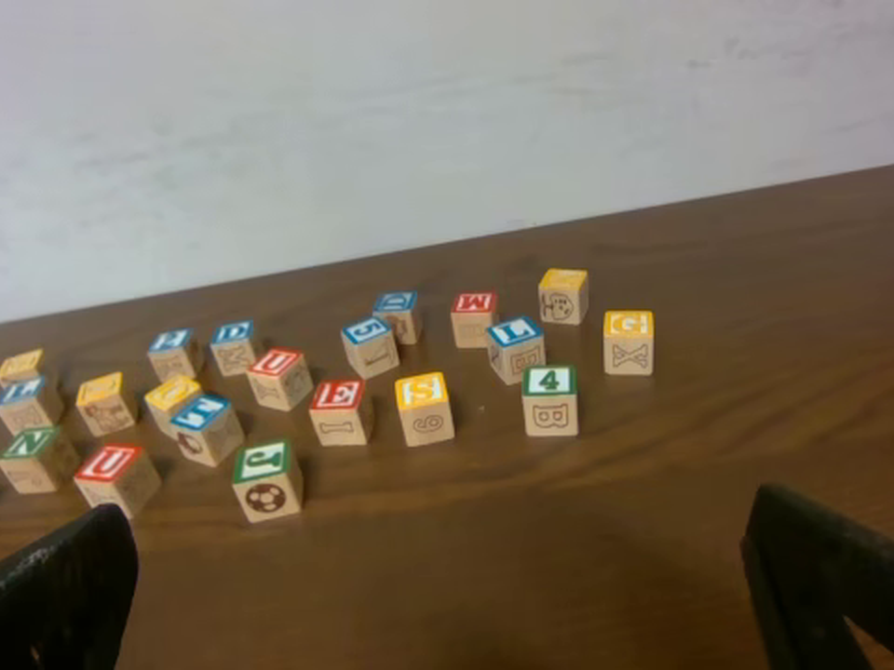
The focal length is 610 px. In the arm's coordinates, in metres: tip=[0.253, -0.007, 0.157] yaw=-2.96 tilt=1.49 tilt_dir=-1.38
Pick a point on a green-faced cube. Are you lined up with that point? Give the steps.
Green-faced cube: pixel (550, 380)
Going straight down, the gripper lands: below the picture
Error right in the picture: about 0.050 m
Error up in the picture: about 0.226 m
Picture right, in the arm's axes = (cos(yaw), sin(yaw)) = (cos(-2.96), sin(-2.96)) = (-0.984, -0.181)
Picture up, in the arm's axes = (-sin(yaw), cos(yaw)) = (0.181, -0.984)
Move = error right * picture right + error up * picture up = 0.050 * (-0.984, -0.181) + 0.226 * (0.181, -0.984) = (-0.008, -0.231) m
Goal = tip + move = (0.253, -0.007) + (-0.008, -0.231) = (0.245, -0.238) m
Length of the move = sqrt((-0.008)^2 + (-0.231)^2) = 0.231 m
Lined up (within 0.02 m)? 0.231 >= 0.02, so no
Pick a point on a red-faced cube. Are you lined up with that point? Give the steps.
Red-faced cube: pixel (343, 408)
Going straight down, the gripper lands: below the picture
Error right in the picture: about -0.073 m
Error up in the picture: about 0.227 m
Picture right, in the arm's axes = (cos(yaw), sin(yaw)) = (cos(-2.96), sin(-2.96)) = (-0.984, -0.181)
Picture up, in the arm's axes = (-sin(yaw), cos(yaw)) = (0.181, -0.984)
Move = error right * picture right + error up * picture up = -0.073 * (-0.984, -0.181) + 0.227 * (0.181, -0.984) = (0.113, -0.210) m
Goal = tip + move = (0.253, -0.007) + (0.113, -0.210) = (0.366, -0.217) m
Length of the move = sqrt(0.113^2 + (-0.210)^2) = 0.238 m
Lined up (within 0.02 m)? 0.238 >= 0.02, so no
